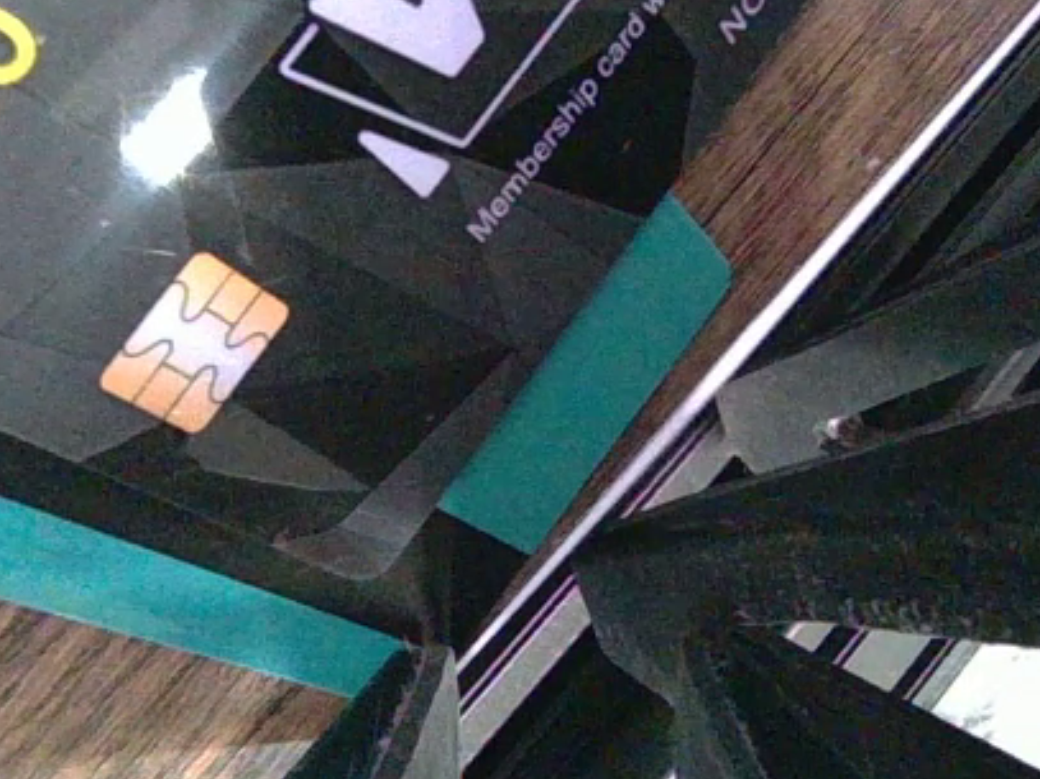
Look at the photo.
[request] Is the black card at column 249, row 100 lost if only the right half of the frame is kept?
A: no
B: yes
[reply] B
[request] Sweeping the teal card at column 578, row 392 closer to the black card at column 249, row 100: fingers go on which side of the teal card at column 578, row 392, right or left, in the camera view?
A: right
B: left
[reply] A
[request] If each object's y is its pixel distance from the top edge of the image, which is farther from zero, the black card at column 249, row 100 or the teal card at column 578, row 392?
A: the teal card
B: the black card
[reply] A
